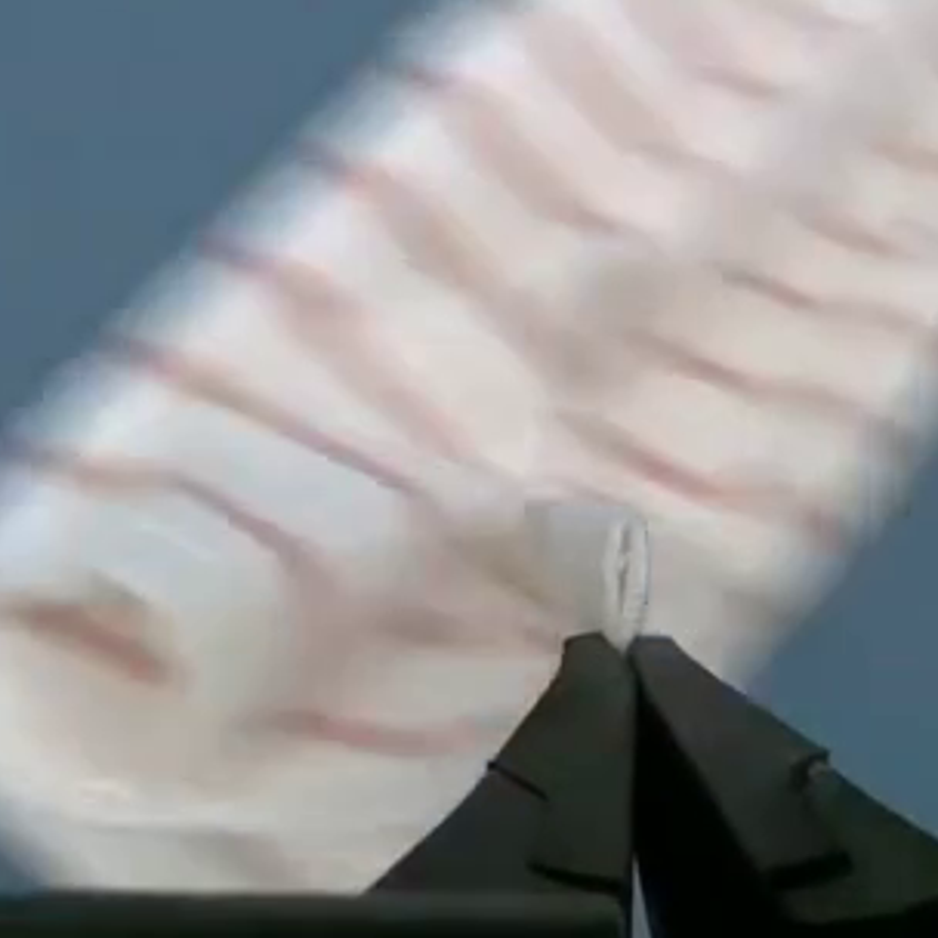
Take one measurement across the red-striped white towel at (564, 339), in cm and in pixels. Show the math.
True span ≈ 17.8 cm
Opposite edges: (337, 114), (817, 589)
Span in the image = √((817 − 337)² + (589 − 114)²) = 675 px
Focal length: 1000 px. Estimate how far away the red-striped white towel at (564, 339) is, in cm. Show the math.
Distance from the camera = focal length × true span ÷ span in the image = 1000 × 17.8 ÷ 675 = 26.4 cm
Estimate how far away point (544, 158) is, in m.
0.26
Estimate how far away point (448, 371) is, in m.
0.25
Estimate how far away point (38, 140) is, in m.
0.23
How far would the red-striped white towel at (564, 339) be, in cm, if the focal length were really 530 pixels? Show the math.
Distance from the camera = focal length × true span ÷ span in the image = 530 × 17.8 ÷ 675 = 14.0 cm
